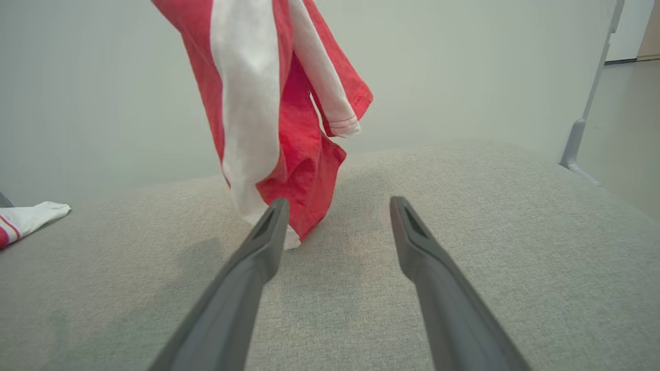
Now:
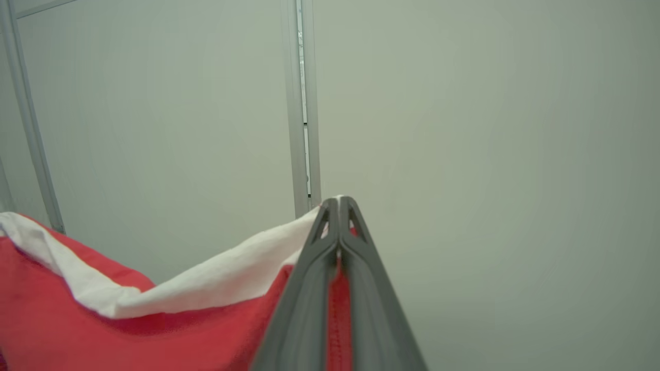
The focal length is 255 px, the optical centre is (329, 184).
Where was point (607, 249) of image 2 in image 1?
[545, 24]
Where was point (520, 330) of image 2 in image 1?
[478, 118]
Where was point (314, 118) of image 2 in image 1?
out of view
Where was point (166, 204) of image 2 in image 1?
[108, 69]
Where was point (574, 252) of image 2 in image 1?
[520, 32]
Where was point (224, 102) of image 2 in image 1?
out of view
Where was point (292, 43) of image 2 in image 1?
out of view
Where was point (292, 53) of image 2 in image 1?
out of view
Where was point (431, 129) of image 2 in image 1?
out of view
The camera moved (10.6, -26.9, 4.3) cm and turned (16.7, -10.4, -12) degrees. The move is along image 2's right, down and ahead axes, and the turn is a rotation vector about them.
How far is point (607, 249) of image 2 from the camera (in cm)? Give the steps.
In image 1: (545, 24)
Lens distortion: too large to triangulate
Estimated depth ≈ 59.9 cm
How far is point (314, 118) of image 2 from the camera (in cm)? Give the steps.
In image 1: out of view, so can't triangulate
Estimated depth ≈ 68.2 cm
